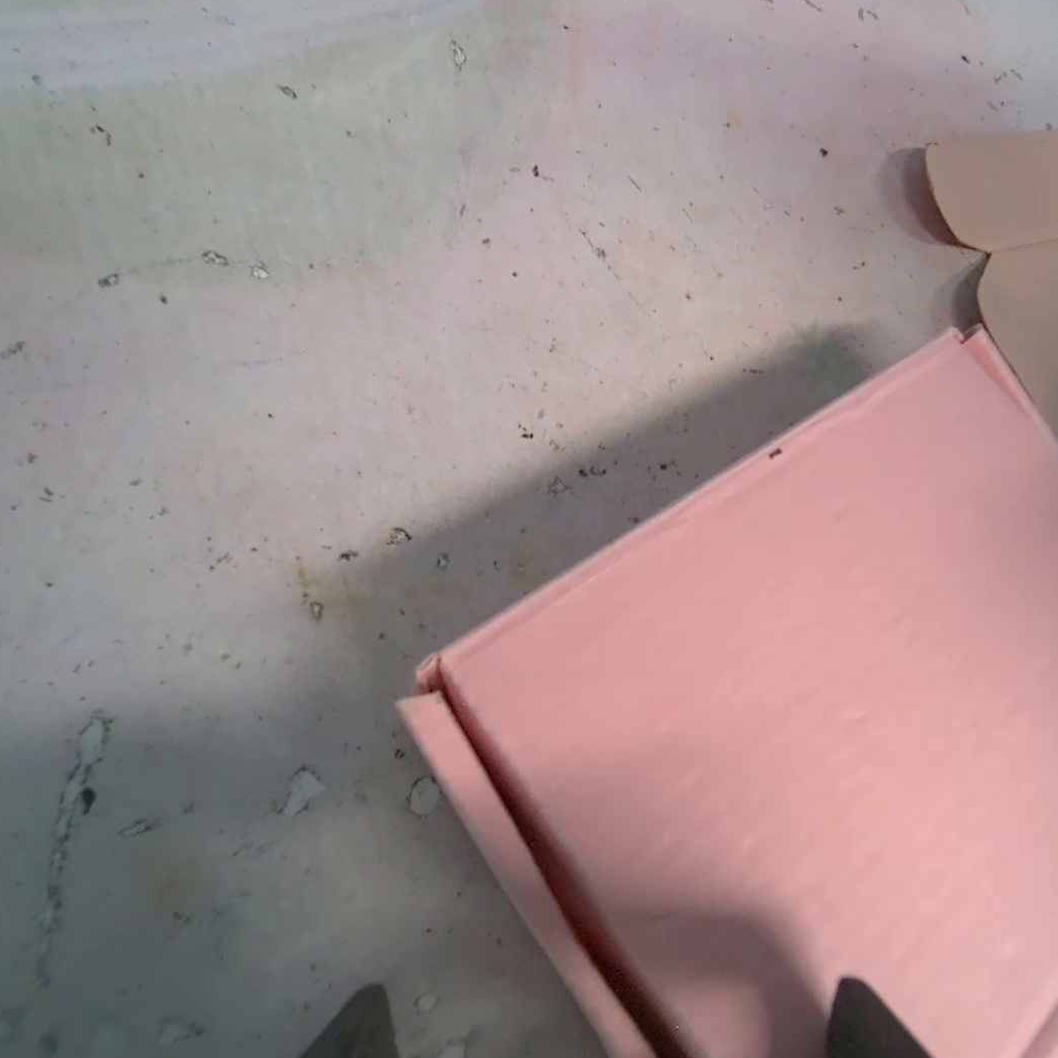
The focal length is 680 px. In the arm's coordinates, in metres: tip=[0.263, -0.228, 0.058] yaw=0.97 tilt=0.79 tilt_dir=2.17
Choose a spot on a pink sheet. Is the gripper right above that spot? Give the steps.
Pink sheet: pixel (821, 756)
Where the gripper would land: (591, 1009)
Offset right in the picture ≈ 0.040 m
Offset up in the picture ≈ 0.034 m
Picture right, in the arm's axes = (cos(yaw), sin(yaw)) = (cos(0.97), sin(0.97)) = (0.565, 0.825)
Picture up, in the arm's axes = (-sin(yaw), cos(yaw)) = (-0.825, 0.565)
Move = offset right × picture right + offset up × picture up = 0.040 × (0.565, 0.825) + 0.034 × (-0.825, 0.565) = (-0.005, 0.052) m
Goal = tip + move = (0.263, -0.228) + (-0.005, 0.052) = (0.258, -0.176) m
Length of the move = √((-0.005)² + 0.052²) = 0.052 m
Lined up (within 0.02 m)? 0.052 ≥ 0.02, so no
